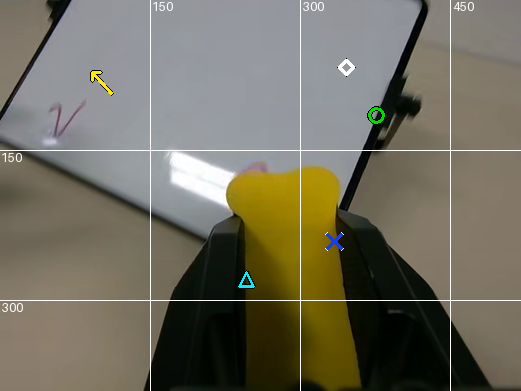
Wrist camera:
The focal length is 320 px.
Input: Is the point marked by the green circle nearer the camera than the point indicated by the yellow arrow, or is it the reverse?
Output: the point marked by the green circle
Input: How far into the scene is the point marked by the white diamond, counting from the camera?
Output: approx. 215 mm
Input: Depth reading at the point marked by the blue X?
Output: approx. 92 mm
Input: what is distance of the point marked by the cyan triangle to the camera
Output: approx. 90 mm
